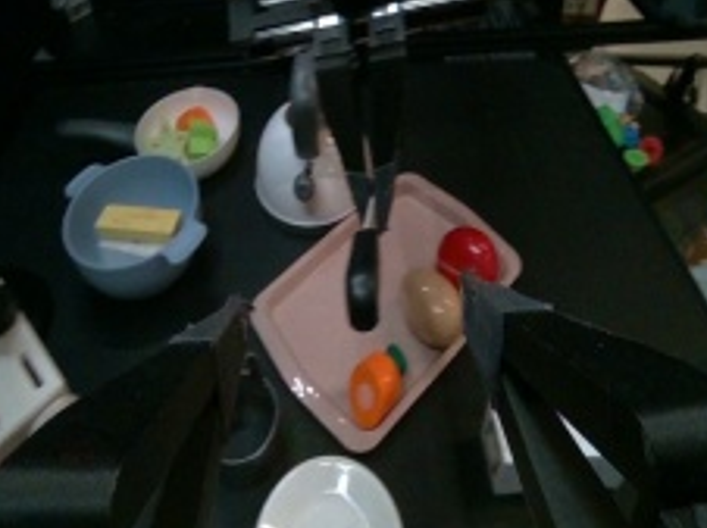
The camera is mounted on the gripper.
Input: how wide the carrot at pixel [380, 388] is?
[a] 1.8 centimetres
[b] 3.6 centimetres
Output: b
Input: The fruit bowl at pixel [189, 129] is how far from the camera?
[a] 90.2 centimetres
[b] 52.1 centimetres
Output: b
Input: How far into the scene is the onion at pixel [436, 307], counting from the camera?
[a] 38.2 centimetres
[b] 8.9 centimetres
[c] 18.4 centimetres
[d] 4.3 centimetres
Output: a
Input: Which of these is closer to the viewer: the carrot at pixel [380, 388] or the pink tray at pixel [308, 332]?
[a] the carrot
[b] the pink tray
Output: a
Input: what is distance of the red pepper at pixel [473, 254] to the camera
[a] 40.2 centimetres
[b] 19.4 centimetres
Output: a
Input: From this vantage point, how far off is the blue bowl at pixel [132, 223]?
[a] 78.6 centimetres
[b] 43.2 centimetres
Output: b
